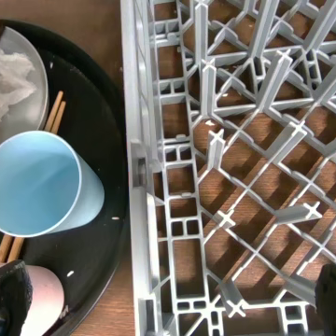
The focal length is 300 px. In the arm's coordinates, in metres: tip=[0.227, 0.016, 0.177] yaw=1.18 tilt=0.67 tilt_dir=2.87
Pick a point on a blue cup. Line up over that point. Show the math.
Blue cup: at (30, 187)
Going straight down, the gripper lands at: (191, 254)
Gap right in the picture ≈ -0.139 m
Gap up in the picture ≈ 0.055 m
Picture right, in the arm's axes = (cos(yaw), sin(yaw)) = (cos(1.18), sin(1.18)) = (0.381, 0.925)
Picture up, in the arm's axes = (-sin(yaw), cos(yaw)) = (-0.925, 0.381)
Move = gap right × picture right + gap up × picture up = -0.139 × (0.381, 0.925) + 0.055 × (-0.925, 0.381) = (-0.104, -0.108) m
Goal = tip + move = (0.227, 0.016) + (-0.104, -0.108) = (0.123, -0.092) m
Length of the move = √((-0.104)² + (-0.108)²) = 0.150 m
Lined up to begin with (within 0.02 m)? 0.150 ≥ 0.02, so no
